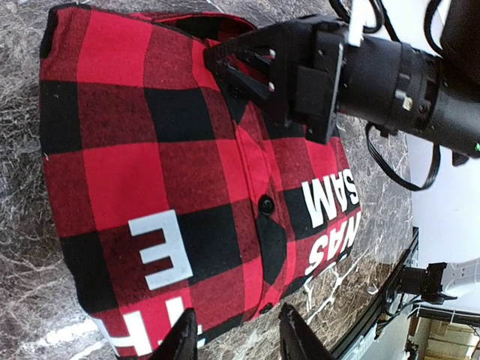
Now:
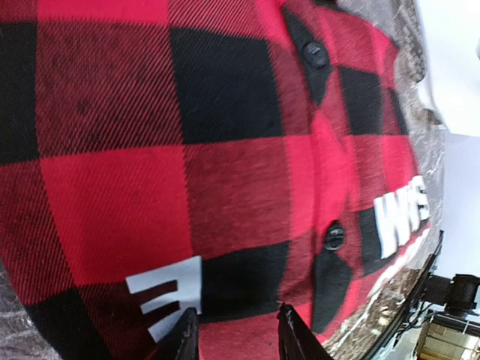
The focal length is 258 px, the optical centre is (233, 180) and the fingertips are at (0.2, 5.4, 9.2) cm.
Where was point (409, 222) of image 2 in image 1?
[339, 203]
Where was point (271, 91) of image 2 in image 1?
[204, 116]
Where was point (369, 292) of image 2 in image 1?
[309, 256]
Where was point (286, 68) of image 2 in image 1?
[212, 102]
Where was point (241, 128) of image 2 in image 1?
[189, 135]
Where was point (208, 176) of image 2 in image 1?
[172, 160]
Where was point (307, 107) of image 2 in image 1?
[229, 123]
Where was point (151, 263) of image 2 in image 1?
[144, 211]
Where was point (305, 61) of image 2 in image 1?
[226, 96]
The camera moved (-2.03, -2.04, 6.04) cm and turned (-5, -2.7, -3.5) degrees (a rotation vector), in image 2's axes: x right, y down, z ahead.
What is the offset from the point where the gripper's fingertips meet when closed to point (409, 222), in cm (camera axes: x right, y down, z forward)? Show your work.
Match in image 1: (339, 203)
Lens distortion: too large to triangulate
Depth: about 14.9 cm
Right of the camera: about 12.3 cm
Down from the camera: about 2.9 cm
From the fingertips = (right, down, depth) - fingertips = (12.3, 2.9, 14.9) - (0.2, 5.4, 9.2) = (12.1, -2.5, 5.7) cm
If I closed now, would that point be between the fingertips? no
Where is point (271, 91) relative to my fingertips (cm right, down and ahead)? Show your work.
Match in image 1: (204, 116)
Lens distortion: small
Without the rotation = (204, 116) rotated by (5, 2.7, 3.5) degrees = (220, 90)
Parallax in x = 220 - 271 = -51 px
Pixels from centre = 220 - 233 = -13 px
Depth = (focal length * move right - pixels from centre * move ahead) / parallax = (258 * (-2.03) - (-13) * 6.04) / (-51) = (-523.74 - (-78.52)) / (-51) = -445.22 / (-51) = 8.7 cm
Right of the camera: about 1.3 cm
Down from the camera: about -3.2 cm
From the fingertips = (right, down, depth) - fingertips = (1.3, -3.2, 8.7) - (0.2, 5.4, 9.2) = (1.1, -8.6, -0.5) cm
If I closed now, would that point be between the fingertips? no
